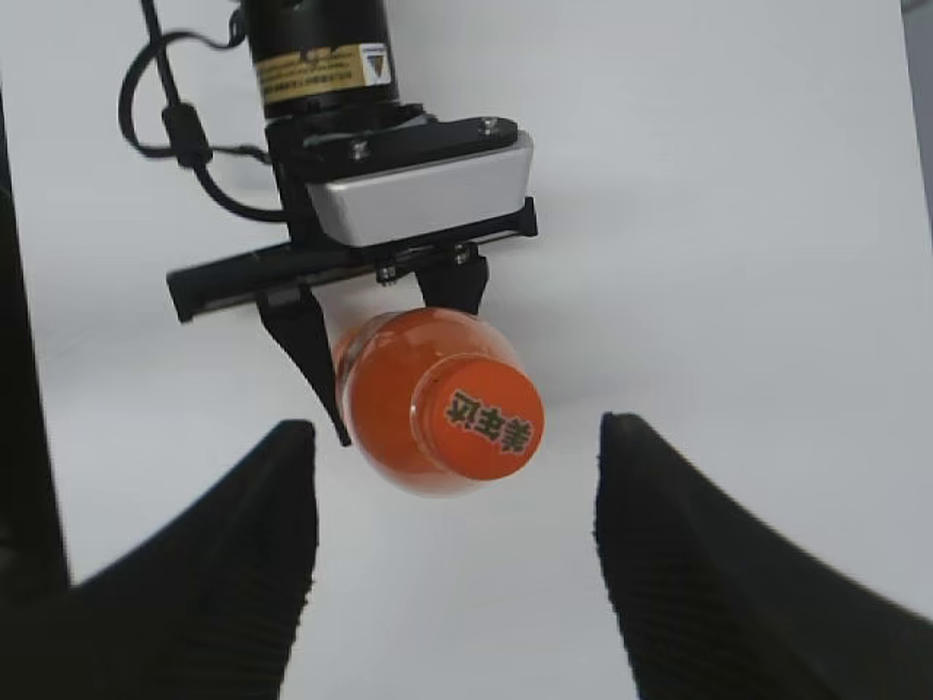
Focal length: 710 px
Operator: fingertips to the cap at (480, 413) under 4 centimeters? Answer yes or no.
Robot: No.
